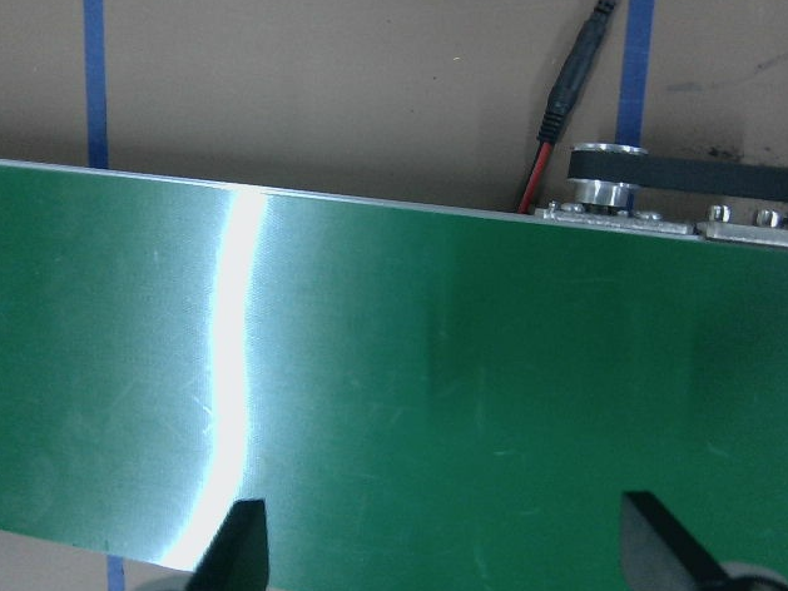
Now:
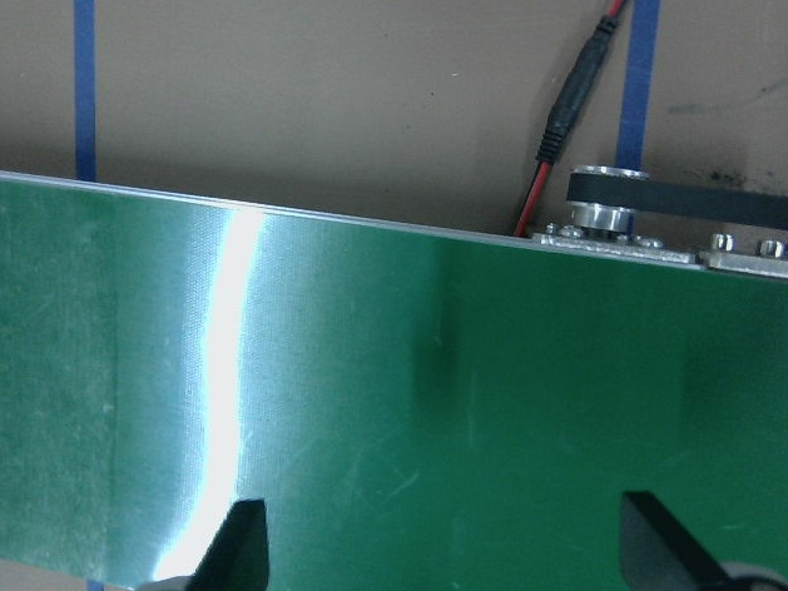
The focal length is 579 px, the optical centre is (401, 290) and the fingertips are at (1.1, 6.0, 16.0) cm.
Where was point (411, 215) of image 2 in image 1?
[415, 196]
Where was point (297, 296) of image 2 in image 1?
[303, 278]
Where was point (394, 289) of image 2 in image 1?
[399, 270]
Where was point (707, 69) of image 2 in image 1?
[704, 47]
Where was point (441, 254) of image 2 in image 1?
[445, 232]
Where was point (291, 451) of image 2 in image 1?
[299, 443]
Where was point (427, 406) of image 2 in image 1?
[437, 390]
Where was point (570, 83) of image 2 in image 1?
[570, 64]
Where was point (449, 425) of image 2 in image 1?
[459, 412]
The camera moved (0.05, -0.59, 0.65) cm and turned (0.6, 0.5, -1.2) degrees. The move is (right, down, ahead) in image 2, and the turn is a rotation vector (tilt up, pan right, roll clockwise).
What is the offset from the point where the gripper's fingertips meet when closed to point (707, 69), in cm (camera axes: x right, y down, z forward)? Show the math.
In image 1: (704, 47)
Lens distortion: small
With the camera's turn undone = (704, 47) rotated by (-0.6, -0.5, 1.2) degrees = (701, 61)
Parallax in y = 61 - 69 = -8 px, too small to triangulate
Estimated depth ~ 23.0 cm
Right of the camera = (x - centre x) * depth / focal length = (707 - 401) * 23.0 / 579 = 12.2 cm
Down from the camera = (y - centre y) * depth / focal length = (69 - 290) * 23.0 / 579 = -8.8 cm
Offset = (right, down, depth) - fingertips = (12.2, -8.8, 23.0) - (1.1, 6.0, 16.0) = (11.1, -14.8, 7.0) cm
Is that point where the fingertips would close? no
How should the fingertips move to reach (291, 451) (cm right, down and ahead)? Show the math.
In image 1: (299, 443)
Lens distortion: small
With the camera's turn undone = (299, 443) rotated by (-0.6, -0.5, 1.2) degrees = (290, 448)
Parallax in y = 448 - 451 = -3 px, too small to triangulate
Estimated depth ~ 20.7 cm
Right of the camera = (x - centre x) * depth / focal length = (291 - 401) * 20.7 / 579 = -3.9 cm
Down from the camera = (y - centre y) * depth / focal length = (451 - 290) * 20.7 / 579 = 5.8 cm
Offset = (right, down, depth) - fingertips = (-3.9, 5.8, 20.7) - (1.1, 6.0, 16.0) = (-5.0, -0.2, 4.7) cm
Is that point where the fingertips would close? no
